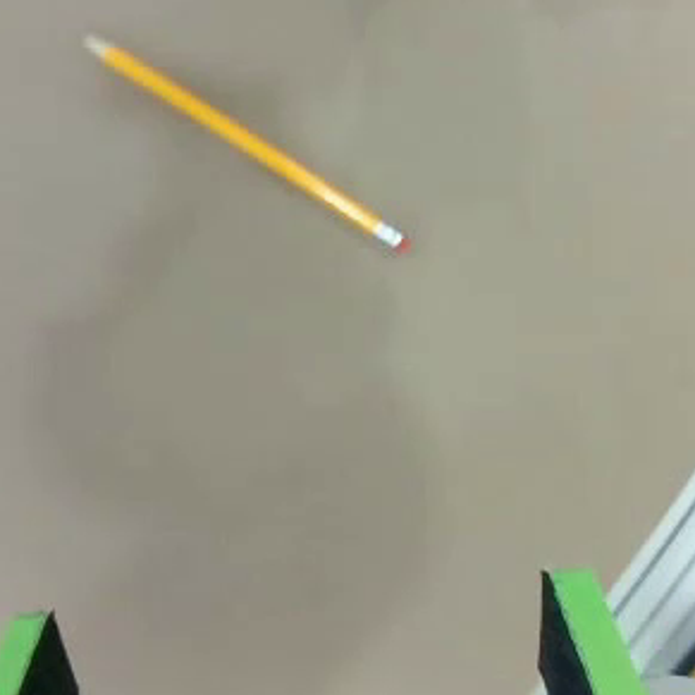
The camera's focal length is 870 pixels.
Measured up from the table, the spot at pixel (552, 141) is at 0 mm.
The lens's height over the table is 418 mm.
